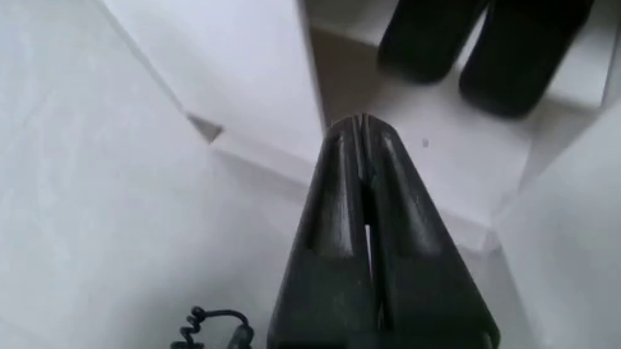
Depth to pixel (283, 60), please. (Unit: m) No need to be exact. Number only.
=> 0.44
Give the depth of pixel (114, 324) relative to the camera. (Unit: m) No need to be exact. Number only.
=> 0.79
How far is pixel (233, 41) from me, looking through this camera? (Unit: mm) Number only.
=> 449
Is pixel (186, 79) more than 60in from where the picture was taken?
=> no
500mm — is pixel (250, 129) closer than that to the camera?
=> no
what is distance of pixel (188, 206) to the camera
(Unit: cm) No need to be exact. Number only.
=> 85
